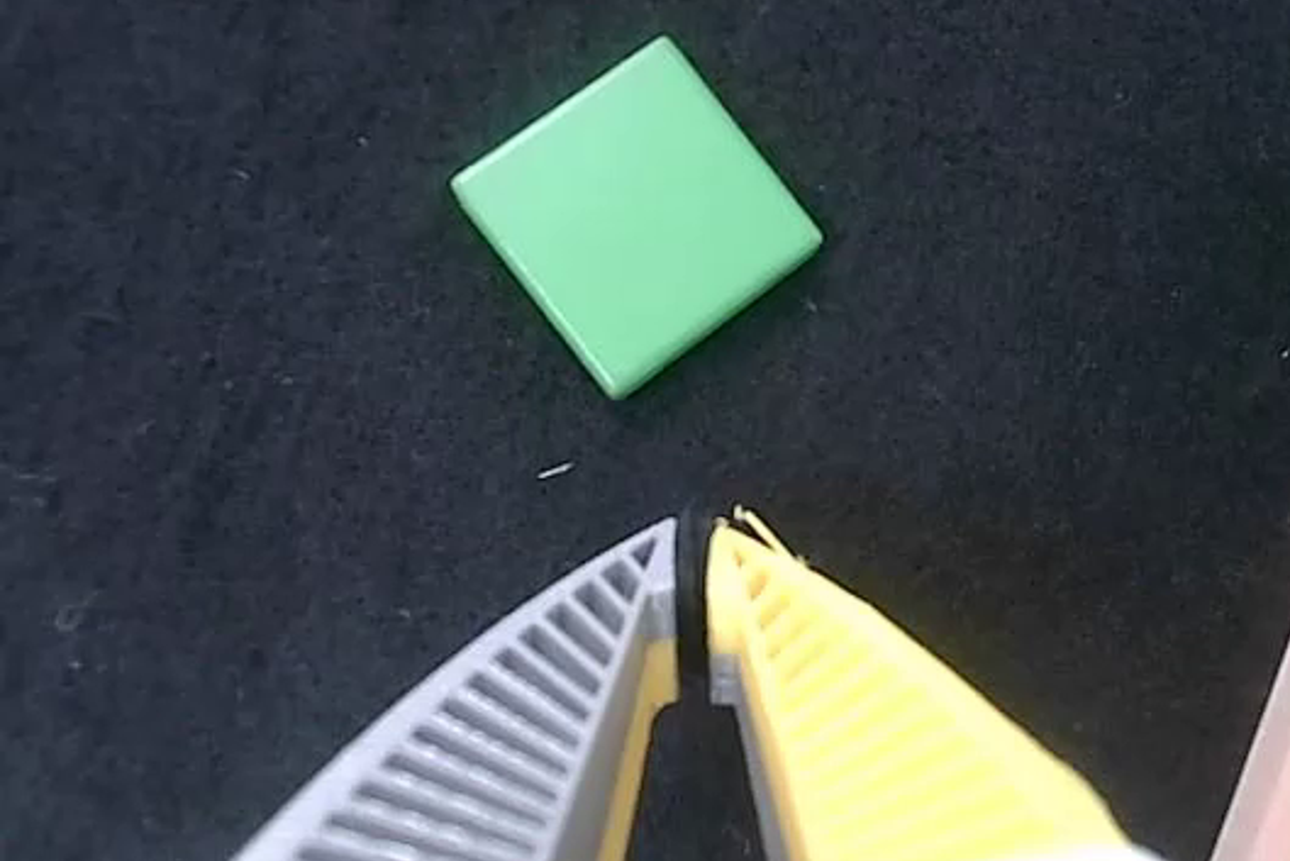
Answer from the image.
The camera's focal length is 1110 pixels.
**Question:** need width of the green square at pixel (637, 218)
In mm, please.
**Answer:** approximately 36 millimeters

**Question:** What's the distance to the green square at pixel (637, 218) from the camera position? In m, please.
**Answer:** approximately 0.144 meters

